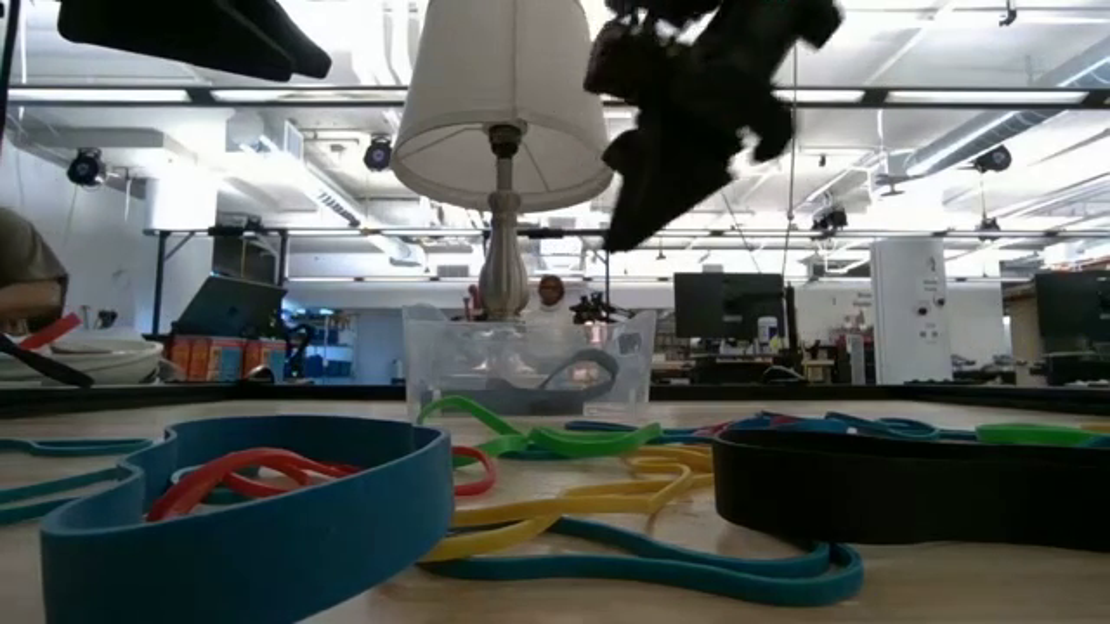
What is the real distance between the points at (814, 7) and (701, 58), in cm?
9.1
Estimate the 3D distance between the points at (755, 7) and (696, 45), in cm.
4.7
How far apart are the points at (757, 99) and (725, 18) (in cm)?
11.1
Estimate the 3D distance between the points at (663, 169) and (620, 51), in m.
0.08
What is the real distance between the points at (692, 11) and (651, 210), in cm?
14.9
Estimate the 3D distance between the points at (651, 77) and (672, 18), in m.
0.03
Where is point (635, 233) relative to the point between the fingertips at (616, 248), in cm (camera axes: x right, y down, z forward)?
1.0, -0.7, -2.0
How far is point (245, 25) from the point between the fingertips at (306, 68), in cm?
3.1
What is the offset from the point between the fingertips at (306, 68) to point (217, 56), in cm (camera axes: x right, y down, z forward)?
-2.8, 0.5, -2.3
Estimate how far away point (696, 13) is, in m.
0.38
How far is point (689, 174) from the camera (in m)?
0.35
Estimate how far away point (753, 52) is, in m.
0.35
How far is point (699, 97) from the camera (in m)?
0.35
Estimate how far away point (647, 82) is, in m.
0.36
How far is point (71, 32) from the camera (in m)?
0.22
